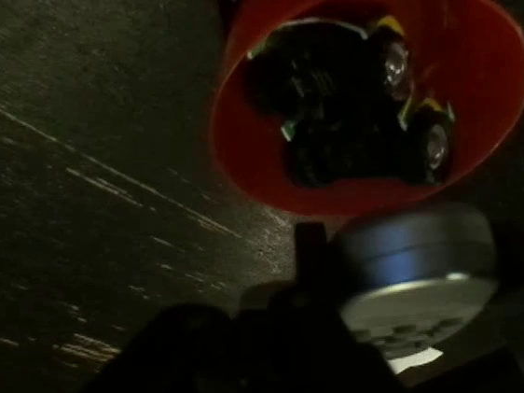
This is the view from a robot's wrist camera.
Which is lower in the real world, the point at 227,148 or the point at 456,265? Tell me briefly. The point at 227,148 is lower.
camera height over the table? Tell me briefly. It's 218mm up.
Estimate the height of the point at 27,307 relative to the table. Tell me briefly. It's 0mm up.
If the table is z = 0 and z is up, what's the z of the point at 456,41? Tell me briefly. It's 21mm up.
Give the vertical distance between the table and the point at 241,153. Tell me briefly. It's 47mm up.
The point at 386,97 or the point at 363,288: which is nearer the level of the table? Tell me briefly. The point at 386,97 is lower.
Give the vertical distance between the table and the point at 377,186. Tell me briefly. It's 54mm up.
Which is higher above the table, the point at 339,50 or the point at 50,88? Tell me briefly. It's the point at 339,50.
